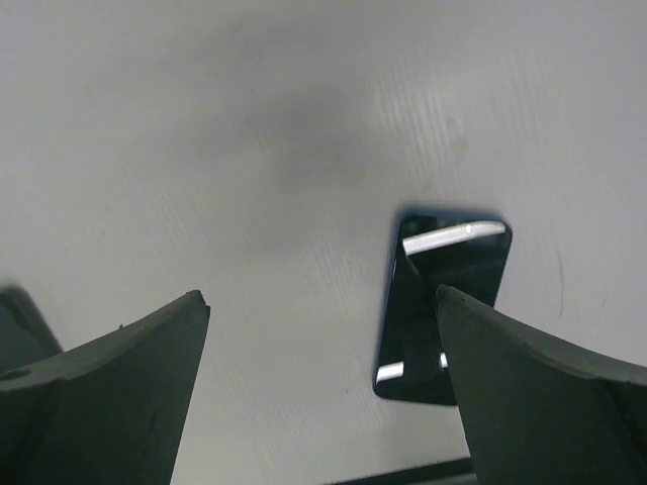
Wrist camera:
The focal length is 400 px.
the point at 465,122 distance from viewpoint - 23 centimeters
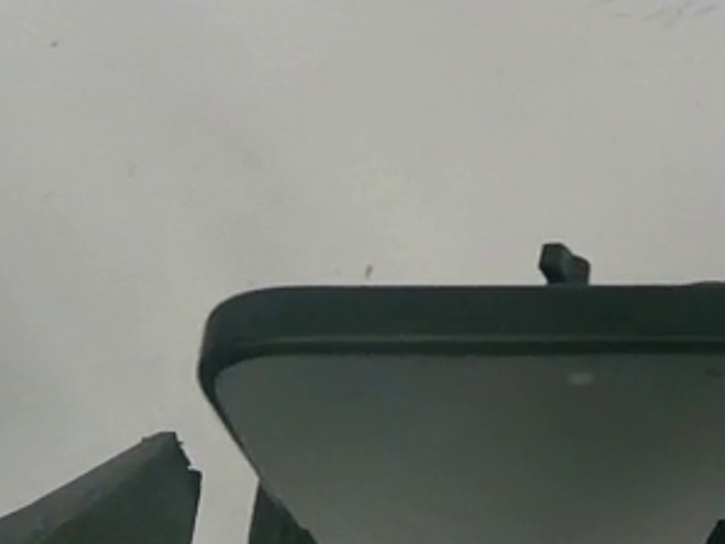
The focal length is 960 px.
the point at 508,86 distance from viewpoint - 44 centimeters
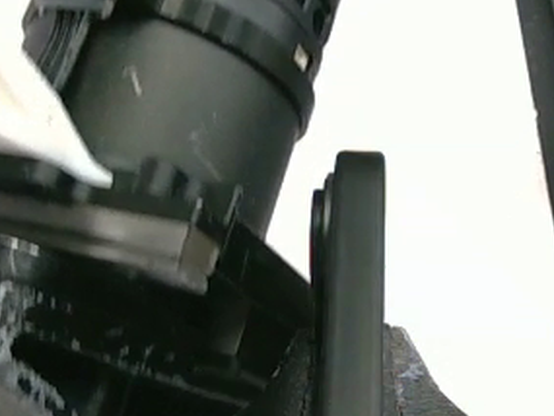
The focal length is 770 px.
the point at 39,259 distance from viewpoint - 10 centimeters
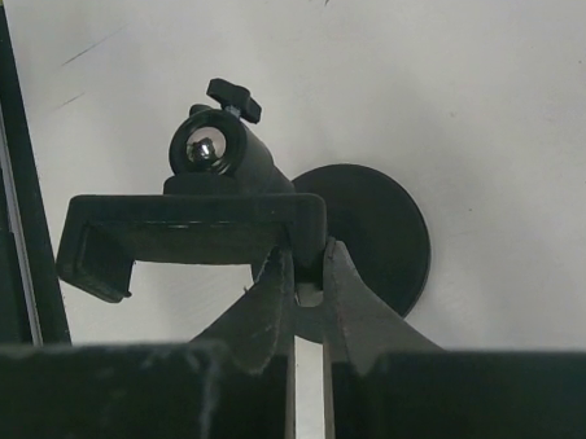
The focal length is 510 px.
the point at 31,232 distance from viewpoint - 40 centimeters
